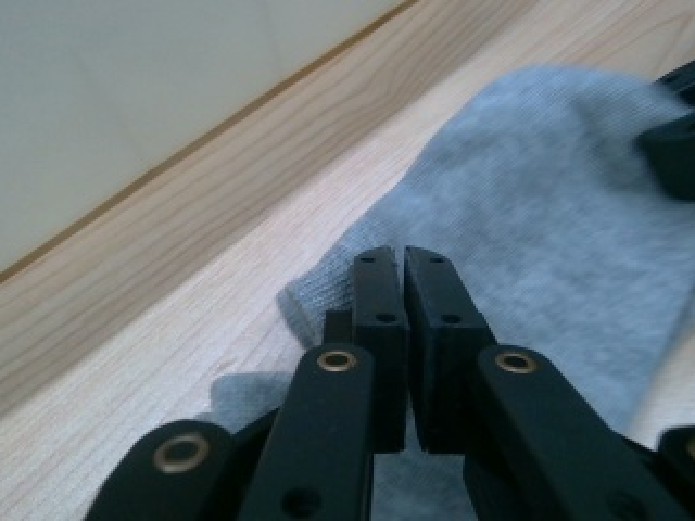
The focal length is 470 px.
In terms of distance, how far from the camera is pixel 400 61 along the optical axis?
181 millimetres

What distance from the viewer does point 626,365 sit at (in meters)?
0.102

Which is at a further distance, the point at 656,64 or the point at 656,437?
the point at 656,64

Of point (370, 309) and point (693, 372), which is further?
point (693, 372)

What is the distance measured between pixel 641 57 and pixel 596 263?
107 mm

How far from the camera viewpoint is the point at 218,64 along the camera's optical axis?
149 mm

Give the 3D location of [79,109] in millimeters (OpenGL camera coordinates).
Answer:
(-73, 41, -128)

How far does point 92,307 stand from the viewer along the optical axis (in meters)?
0.139

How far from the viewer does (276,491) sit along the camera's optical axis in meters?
0.045

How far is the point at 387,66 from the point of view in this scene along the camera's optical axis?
0.181 metres

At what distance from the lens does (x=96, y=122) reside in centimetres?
13.3

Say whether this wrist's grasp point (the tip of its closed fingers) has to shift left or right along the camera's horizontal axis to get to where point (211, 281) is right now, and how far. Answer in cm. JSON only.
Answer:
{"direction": "left", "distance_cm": 5.1}

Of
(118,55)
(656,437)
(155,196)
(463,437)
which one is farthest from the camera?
(155,196)

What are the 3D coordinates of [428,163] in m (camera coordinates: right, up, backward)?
(0.020, 0.024, -0.115)

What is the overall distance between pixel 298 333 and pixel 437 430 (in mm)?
57

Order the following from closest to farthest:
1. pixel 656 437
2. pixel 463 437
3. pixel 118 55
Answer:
pixel 463 437, pixel 656 437, pixel 118 55

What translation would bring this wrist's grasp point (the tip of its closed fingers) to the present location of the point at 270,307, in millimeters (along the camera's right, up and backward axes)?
(-32, -5, -20)

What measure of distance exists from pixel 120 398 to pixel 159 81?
90 millimetres

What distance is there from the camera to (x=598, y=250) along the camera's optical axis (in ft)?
0.361

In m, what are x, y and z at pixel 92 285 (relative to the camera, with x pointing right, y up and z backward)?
(-0.077, -0.008, -0.143)

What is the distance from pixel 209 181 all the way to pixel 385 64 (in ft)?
0.266

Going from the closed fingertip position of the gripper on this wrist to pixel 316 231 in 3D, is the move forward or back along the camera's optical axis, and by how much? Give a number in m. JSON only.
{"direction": "forward", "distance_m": 0.031}

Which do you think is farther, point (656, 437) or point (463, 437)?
point (656, 437)

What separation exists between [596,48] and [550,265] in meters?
0.112

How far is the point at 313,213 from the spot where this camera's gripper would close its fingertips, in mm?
46

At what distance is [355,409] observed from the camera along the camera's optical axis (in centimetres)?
5.4

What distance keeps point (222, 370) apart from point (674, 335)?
0.367ft
